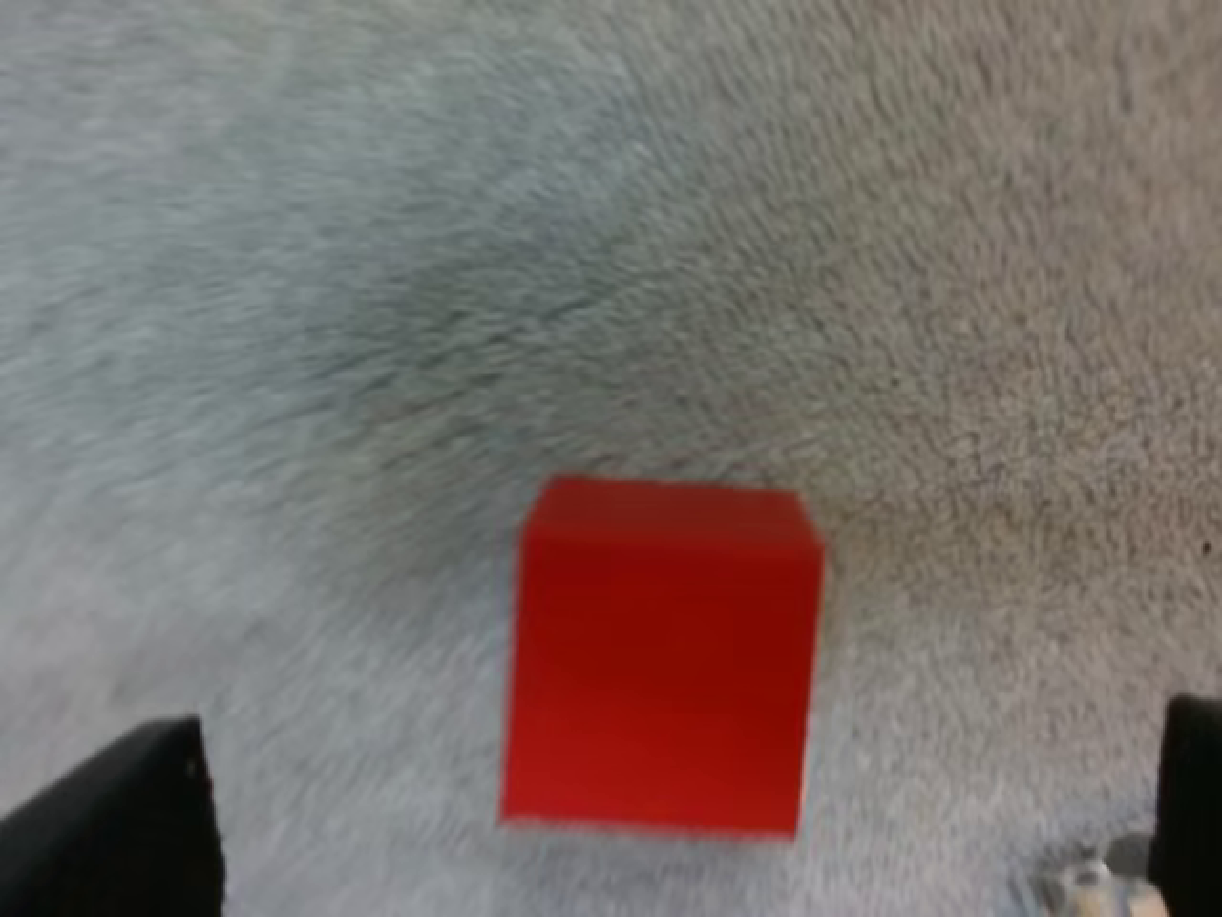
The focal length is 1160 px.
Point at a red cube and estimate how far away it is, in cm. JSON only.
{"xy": [661, 656], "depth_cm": 15.3}
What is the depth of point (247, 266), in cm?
18.0
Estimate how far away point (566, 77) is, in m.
0.176
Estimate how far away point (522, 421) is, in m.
0.185
